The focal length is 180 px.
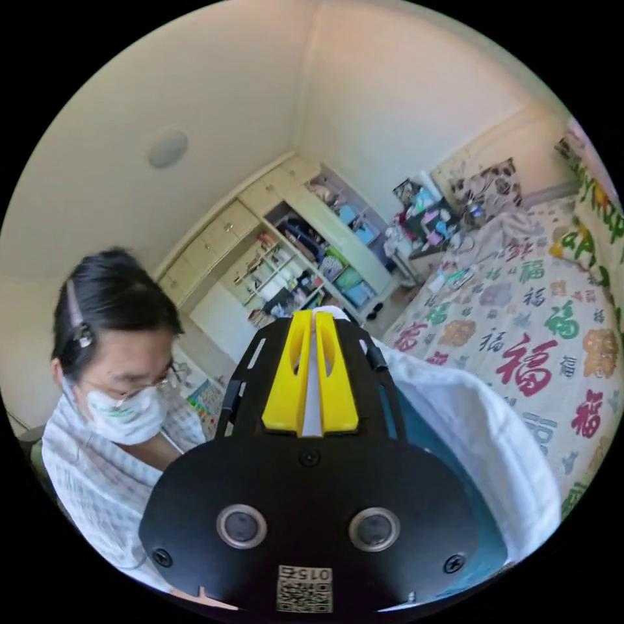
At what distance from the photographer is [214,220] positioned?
211.8 cm

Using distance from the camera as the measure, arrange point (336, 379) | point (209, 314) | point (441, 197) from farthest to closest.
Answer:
point (209, 314) → point (441, 197) → point (336, 379)

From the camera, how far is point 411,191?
1.398 metres

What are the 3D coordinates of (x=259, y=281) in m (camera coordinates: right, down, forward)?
(-0.837, -0.557, 2.681)

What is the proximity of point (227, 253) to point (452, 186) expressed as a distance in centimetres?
260.3

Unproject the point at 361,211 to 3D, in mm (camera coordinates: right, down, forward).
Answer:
(700, -1558, 2380)

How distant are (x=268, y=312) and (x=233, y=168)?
2018 millimetres

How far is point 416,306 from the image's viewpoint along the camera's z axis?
3.397ft

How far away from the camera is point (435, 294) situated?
37.31 inches

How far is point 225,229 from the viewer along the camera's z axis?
2.163m

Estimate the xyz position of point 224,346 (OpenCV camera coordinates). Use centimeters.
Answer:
(-145.6, 45.8, 275.9)

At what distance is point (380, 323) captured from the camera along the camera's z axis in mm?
2134

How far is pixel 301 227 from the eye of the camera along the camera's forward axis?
7.787ft

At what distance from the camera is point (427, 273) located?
1570 millimetres

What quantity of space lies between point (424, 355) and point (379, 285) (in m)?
1.942

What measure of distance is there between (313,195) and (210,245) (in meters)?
1.571

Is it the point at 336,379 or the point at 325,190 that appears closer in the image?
the point at 336,379

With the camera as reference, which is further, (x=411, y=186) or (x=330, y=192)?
(x=330, y=192)

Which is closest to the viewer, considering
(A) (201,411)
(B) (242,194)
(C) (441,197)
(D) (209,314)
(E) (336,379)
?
(E) (336,379)

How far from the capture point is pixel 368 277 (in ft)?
8.023

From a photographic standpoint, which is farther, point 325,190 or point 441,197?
point 325,190

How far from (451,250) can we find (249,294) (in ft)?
8.506

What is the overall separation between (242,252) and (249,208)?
0.702 metres
